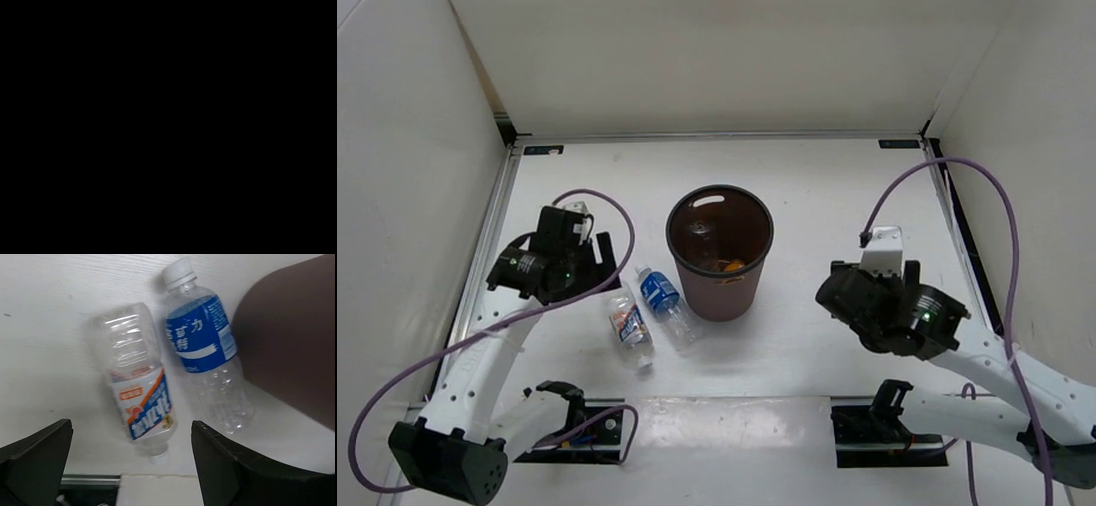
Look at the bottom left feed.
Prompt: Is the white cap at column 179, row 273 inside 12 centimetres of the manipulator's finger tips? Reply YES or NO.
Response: NO

